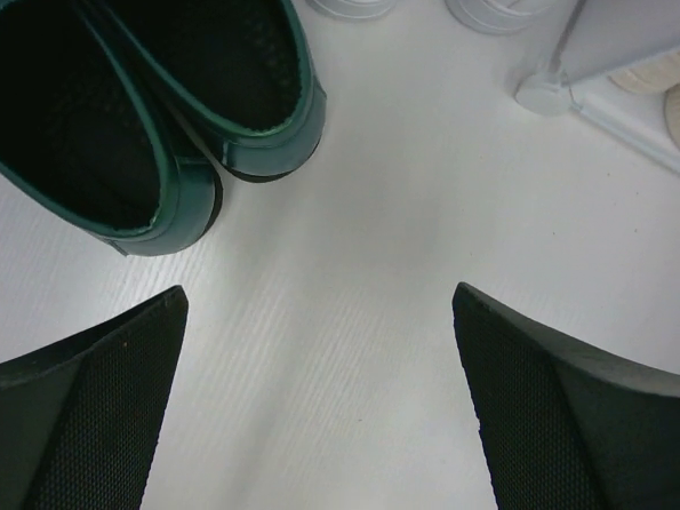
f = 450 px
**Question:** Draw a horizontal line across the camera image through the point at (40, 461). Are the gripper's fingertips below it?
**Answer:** no

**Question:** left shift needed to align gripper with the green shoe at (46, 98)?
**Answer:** yes

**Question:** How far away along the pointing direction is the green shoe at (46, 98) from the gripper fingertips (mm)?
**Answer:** 138 mm

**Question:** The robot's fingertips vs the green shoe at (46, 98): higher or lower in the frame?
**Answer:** lower

